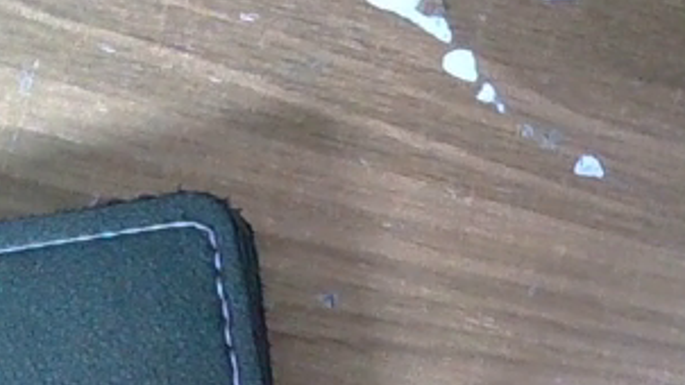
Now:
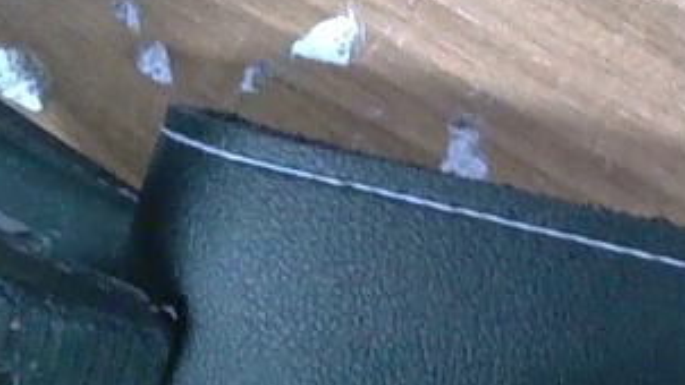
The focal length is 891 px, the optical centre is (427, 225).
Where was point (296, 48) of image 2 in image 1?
out of view
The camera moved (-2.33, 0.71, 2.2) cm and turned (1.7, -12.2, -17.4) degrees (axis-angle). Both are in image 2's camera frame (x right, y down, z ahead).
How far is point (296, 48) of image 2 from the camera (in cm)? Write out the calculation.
Same point in image 1: out of view, so can't triangulate
Depth ≈ 11.7 cm
